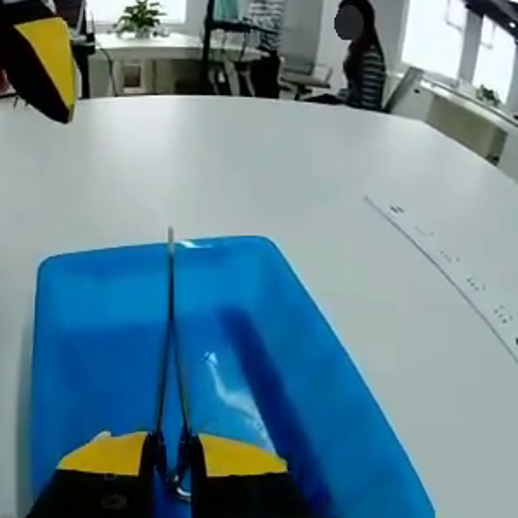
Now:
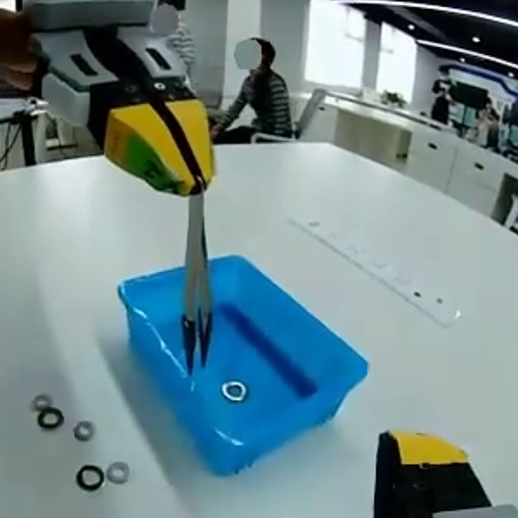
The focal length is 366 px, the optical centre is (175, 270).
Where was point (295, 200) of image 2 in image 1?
[377, 174]
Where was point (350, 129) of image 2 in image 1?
[443, 116]
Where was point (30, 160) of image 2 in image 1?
[83, 98]
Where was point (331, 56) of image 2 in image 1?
[431, 42]
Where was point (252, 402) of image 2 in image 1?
hidden
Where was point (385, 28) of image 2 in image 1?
[486, 22]
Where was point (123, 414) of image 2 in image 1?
[9, 464]
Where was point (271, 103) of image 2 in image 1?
[362, 75]
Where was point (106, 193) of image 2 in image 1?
[139, 134]
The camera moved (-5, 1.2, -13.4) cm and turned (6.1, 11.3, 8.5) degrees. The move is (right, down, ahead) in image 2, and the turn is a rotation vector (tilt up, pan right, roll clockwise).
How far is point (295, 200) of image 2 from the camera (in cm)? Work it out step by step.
In image 1: (377, 174)
Lens distortion: too large to triangulate
Estimated depth ≈ 62.2 cm
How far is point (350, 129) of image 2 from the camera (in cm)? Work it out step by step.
In image 1: (443, 116)
Lens distortion: too large to triangulate
Estimated depth ≈ 274.0 cm
